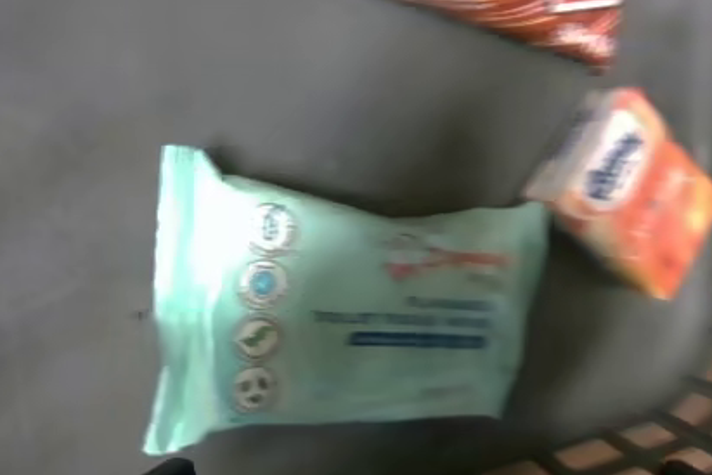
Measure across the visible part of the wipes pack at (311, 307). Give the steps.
Actual span ≈ 13.1 cm
Edges: (154, 299), (523, 320)
Apparent span = √((523 − 154)² + (320 − 299)²) = 370 px
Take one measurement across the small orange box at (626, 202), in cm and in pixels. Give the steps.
Actual span ≈ 5.2 cm
Edges: (589, 249), (673, 143)
Apparent span = √((673 − 589)² + (249 − 143)²) = 135 px
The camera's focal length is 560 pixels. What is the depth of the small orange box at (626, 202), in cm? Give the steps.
Depth = focal length × actual span / apparent span = 560 × 5.2 / 135 = 21.6 cm
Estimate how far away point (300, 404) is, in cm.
17.9
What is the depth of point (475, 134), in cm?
20.4
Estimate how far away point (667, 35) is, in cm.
23.8
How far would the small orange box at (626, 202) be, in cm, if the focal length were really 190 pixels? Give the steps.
Depth = focal length × actual span / apparent span = 190 × 5.2 / 135 = 7.3 cm
